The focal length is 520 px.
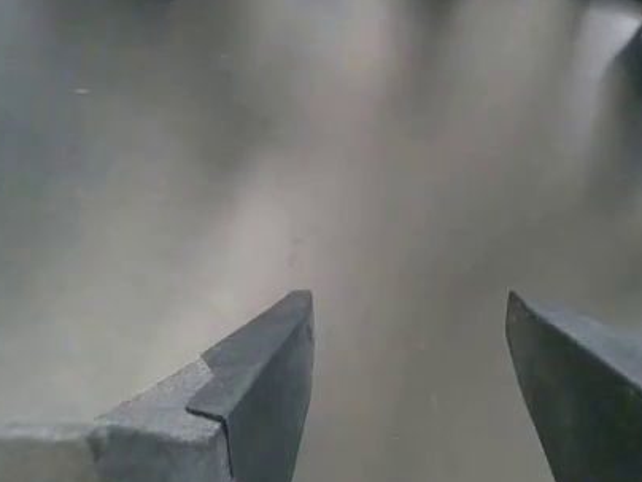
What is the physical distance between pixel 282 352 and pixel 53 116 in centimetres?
30.2

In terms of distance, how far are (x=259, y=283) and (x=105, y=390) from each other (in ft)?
0.315

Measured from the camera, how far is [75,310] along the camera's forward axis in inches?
11.17

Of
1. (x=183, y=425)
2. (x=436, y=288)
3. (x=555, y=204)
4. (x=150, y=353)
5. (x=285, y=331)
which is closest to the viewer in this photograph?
(x=183, y=425)

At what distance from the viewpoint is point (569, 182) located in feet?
1.232

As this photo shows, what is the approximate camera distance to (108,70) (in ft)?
1.120

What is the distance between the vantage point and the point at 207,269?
30.4 centimetres

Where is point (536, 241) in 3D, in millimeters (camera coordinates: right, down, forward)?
(152, 0, 351)

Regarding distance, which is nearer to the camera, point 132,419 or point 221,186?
point 132,419

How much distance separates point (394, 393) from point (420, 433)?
26mm

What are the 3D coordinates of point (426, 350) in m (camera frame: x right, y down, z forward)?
(0.064, 0.066, 0.308)

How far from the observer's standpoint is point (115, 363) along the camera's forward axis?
0.278 meters

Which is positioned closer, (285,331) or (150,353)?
(285,331)

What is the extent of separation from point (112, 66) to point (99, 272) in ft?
0.461

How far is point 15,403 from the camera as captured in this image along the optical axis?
0.263 meters

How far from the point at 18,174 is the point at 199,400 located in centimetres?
29.3

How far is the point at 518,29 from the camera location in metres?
0.427

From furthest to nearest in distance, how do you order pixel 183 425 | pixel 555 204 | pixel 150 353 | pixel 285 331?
pixel 555 204, pixel 150 353, pixel 285 331, pixel 183 425

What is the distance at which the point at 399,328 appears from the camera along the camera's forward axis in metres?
0.310

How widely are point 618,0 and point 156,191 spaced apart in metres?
0.461

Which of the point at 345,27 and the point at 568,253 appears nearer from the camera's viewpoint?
the point at 568,253

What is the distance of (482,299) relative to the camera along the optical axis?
327 mm

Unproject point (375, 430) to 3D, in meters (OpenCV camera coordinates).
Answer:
(0.031, 0.105, 0.286)
